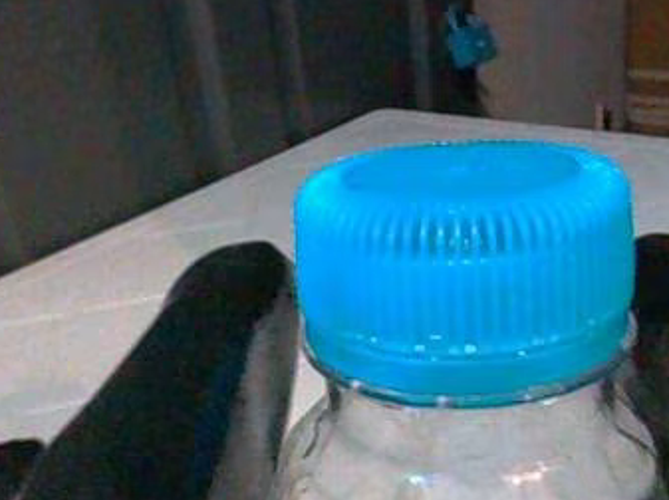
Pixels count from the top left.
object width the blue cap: 33 mm.
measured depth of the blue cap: 67 mm.
